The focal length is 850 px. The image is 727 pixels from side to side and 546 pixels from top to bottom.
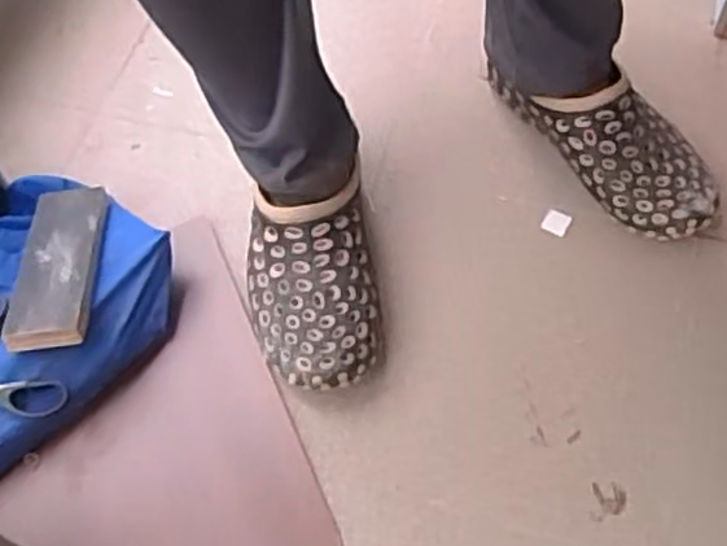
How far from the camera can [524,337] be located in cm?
73.6

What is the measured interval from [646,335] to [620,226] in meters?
0.108

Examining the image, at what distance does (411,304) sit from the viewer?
0.758m

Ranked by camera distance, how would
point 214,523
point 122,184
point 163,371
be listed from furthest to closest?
point 122,184 → point 163,371 → point 214,523

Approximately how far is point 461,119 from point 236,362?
343 mm

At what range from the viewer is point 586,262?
2.527ft

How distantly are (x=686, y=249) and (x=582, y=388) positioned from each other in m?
0.167

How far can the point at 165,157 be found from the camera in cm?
85.7

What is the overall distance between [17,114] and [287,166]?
36.4cm

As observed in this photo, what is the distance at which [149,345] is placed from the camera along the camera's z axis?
73.5 cm

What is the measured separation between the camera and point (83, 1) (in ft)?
3.171

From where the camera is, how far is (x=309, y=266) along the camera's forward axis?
2.344 feet

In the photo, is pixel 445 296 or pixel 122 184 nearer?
pixel 445 296

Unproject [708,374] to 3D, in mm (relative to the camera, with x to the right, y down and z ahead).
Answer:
(285, 84, 706)

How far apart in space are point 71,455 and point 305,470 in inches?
7.58

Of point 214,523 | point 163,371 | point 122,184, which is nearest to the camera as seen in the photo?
point 214,523

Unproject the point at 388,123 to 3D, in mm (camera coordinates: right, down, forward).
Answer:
(25, -153, 875)

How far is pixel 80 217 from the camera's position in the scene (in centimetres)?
75.2

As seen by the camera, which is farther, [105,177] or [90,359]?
[105,177]

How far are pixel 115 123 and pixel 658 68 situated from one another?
1.839 feet

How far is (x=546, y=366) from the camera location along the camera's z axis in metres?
0.722

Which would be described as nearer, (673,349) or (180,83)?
(673,349)

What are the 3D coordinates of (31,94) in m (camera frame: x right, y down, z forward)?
(-0.350, -0.188, 0.902)
